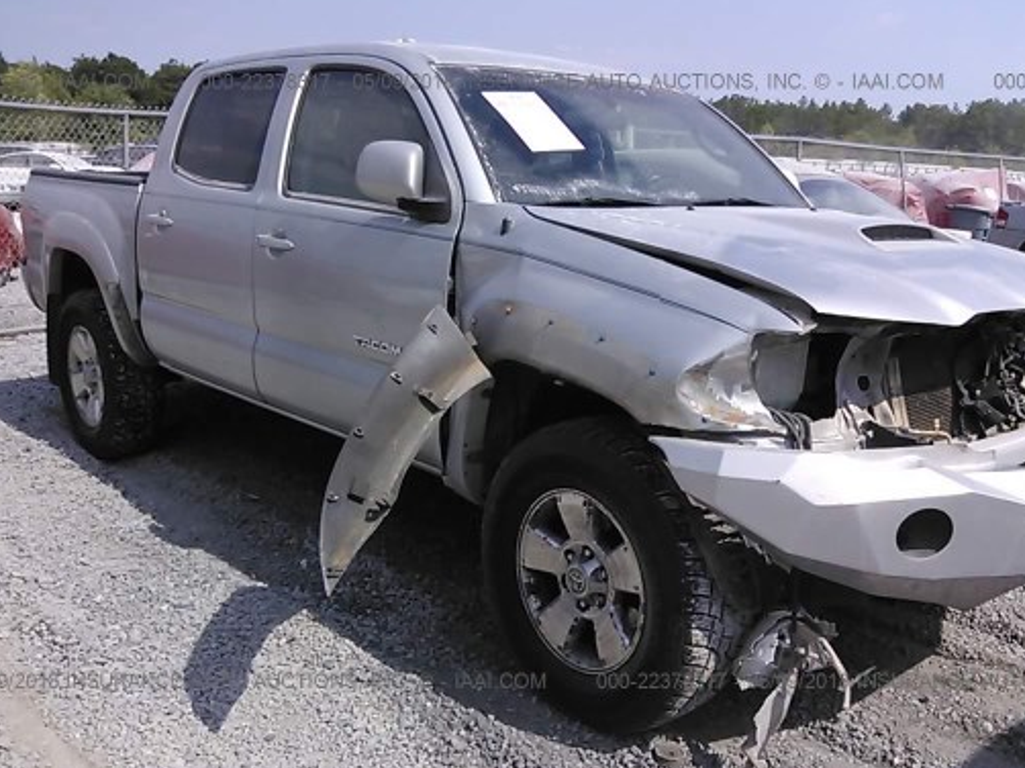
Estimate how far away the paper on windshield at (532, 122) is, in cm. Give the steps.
Endpoints: (482, 92), (584, 150)
Physical span ≈ 41.8 cm
Span in the image = √((584 − 482)² + (150 − 92)²) = 117 px
Focal length ≈ 1090 px
Depth = focal length × physical span ÷ span in the image = 1090 × 41.8 ÷ 117 = 389.4 cm
